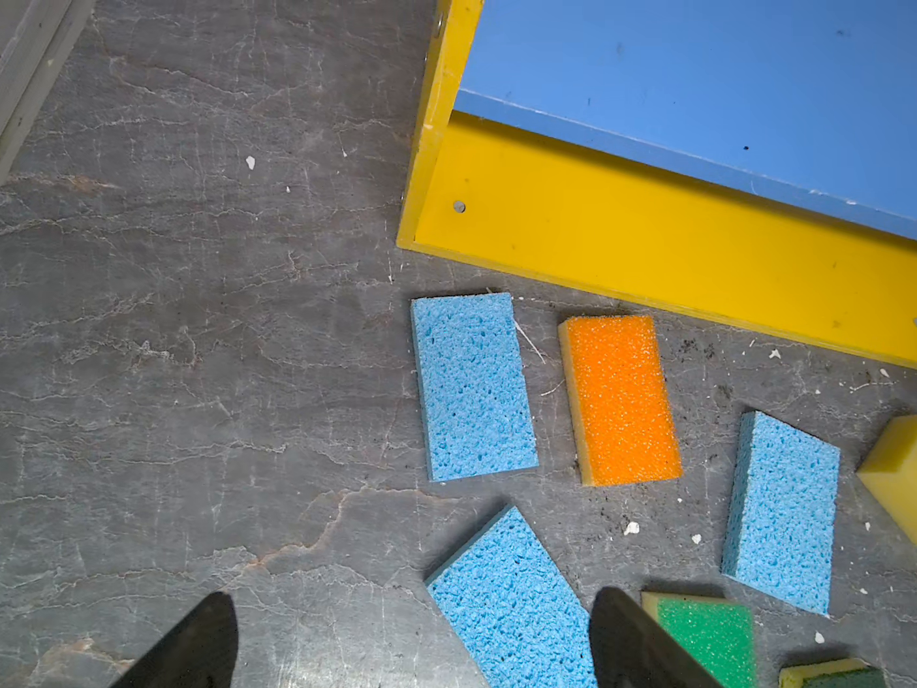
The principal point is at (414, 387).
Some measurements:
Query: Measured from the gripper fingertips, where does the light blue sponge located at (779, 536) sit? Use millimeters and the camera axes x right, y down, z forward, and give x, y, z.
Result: 267, 61, 224
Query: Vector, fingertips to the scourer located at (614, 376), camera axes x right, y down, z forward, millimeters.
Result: 146, -48, 224
